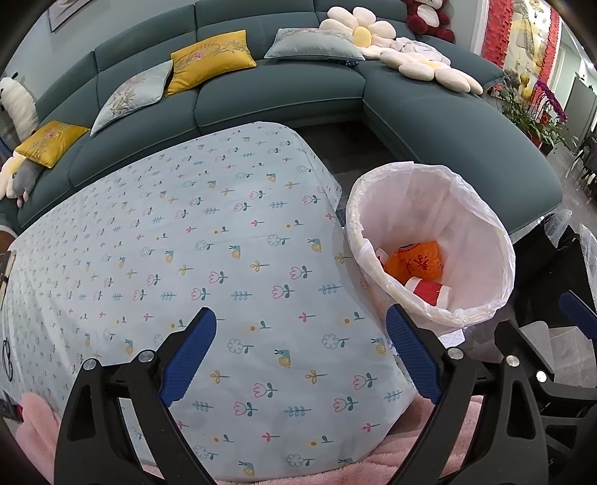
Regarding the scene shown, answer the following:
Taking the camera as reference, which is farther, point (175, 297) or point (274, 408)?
point (175, 297)

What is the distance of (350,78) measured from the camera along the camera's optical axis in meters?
0.756

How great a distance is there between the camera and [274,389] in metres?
0.191

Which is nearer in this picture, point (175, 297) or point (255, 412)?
point (255, 412)

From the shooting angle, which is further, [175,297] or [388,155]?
[388,155]

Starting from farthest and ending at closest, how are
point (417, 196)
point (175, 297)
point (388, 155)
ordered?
point (388, 155), point (417, 196), point (175, 297)

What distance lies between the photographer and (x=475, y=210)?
28.1cm

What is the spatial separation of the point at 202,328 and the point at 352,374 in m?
0.164

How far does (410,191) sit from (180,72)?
1.088 metres

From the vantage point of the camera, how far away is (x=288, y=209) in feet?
1.010

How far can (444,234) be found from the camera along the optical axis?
0.359 metres

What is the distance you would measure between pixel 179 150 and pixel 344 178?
0.722m

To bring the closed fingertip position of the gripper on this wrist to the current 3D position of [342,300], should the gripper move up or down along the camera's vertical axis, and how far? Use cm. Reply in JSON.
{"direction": "down", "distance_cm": 2.7}

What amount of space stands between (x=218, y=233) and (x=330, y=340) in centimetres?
19.3

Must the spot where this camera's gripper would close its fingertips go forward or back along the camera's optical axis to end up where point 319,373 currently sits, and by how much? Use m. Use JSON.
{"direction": "forward", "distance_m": 0.068}

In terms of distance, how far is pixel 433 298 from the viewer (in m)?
0.317

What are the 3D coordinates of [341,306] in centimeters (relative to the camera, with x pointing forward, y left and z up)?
(23.3, -4.4, -6.7)

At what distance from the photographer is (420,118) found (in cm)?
56.3

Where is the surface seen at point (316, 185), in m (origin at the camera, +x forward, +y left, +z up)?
(0.329, -0.025, 0.084)

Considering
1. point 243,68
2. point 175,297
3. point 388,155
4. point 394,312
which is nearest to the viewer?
point 394,312

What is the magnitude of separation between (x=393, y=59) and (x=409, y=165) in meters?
0.835

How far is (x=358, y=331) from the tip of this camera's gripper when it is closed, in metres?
0.120

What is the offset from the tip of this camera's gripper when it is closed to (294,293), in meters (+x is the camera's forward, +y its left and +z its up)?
(0.114, 0.004, -0.020)

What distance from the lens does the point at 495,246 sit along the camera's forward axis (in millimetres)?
250

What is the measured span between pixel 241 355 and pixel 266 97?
84.1cm

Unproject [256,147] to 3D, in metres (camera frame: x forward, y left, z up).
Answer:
(0.393, 0.079, 0.174)

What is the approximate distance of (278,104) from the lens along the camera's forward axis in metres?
0.756
